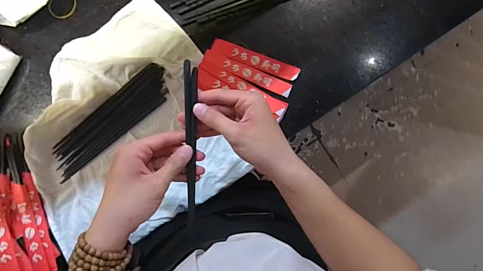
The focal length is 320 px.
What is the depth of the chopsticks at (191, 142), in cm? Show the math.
Endpoints: (190, 62), (190, 229)
True size ≈ 20.3 cm
Apparent size = 229 - 62 = 167 px
Depth = focal length × true size / apparent size = 320 × 20.3 / 167 = 38.9 cm
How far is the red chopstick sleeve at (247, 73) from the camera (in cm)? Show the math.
Endpoints: (204, 54), (290, 91)
True size ≈ 17.0 cm
Apparent size = √((290 - 204)² + (91 - 54)²) = 94 px
Depth = focal length × true size / apparent size = 320 × 17.0 / 94 = 57.9 cm
